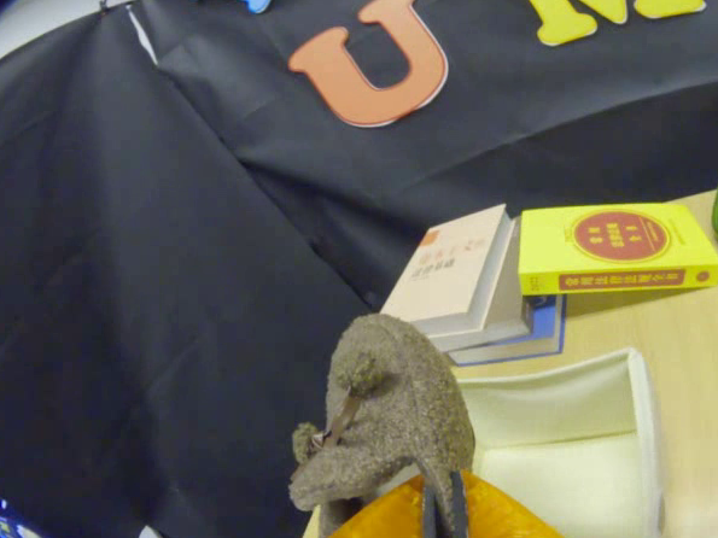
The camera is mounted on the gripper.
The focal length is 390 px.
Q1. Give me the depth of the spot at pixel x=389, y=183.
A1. 888 mm.

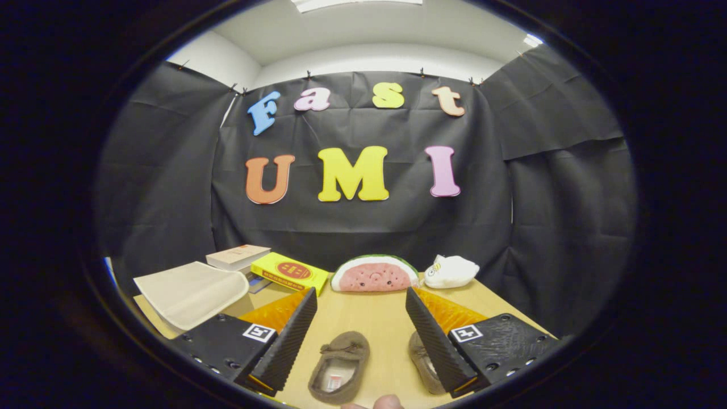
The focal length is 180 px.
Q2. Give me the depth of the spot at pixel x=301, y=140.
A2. 918 mm.

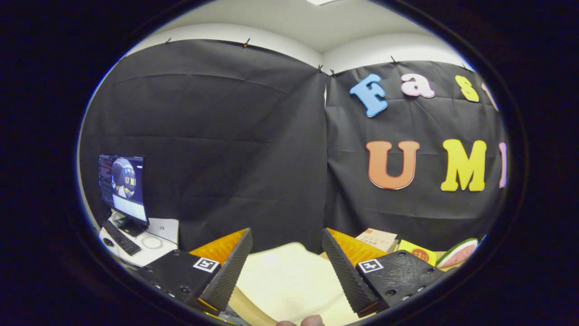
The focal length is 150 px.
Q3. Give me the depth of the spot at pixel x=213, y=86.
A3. 576 mm.

